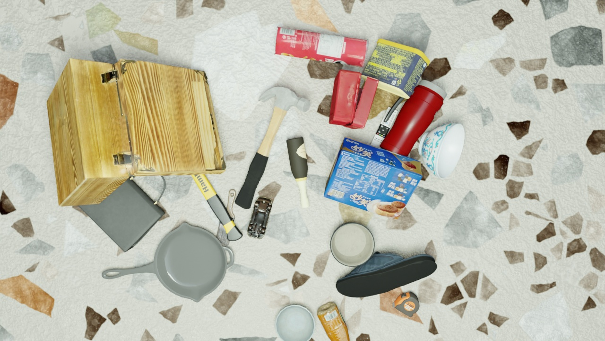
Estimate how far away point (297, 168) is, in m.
1.11
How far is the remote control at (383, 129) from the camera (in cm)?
114.8
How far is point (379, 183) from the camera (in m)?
1.06
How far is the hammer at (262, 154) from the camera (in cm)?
112.0
